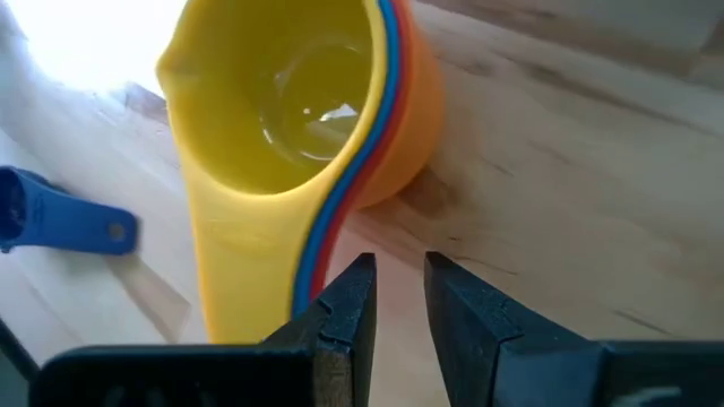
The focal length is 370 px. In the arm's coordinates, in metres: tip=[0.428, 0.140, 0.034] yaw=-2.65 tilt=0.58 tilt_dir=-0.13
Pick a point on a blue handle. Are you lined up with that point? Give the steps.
Blue handle: pixel (49, 218)
Going straight down, the gripper lands at: (443, 249)
Error right in the image ≈ -0.240 m
Error up in the image ≈ 0.005 m
Image right, in the arm's axes = (cos(yaw), sin(yaw)) = (cos(-2.65), sin(-2.65)) = (-0.882, -0.472)
Image up, in the arm's axes = (-sin(yaw), cos(yaw)) = (0.472, -0.882)
Move = error right × image right + error up × image up = -0.240 × (-0.882, -0.472) + 0.005 × (0.472, -0.882) = (0.214, 0.109) m
Goal = tip + move = (0.428, 0.140) + (0.214, 0.109) = (0.642, 0.249) m
Distance to move = √(0.214² + 0.109²) = 0.240 m
Lined up (within 0.02 m)? 0.240 ≥ 0.02, so no
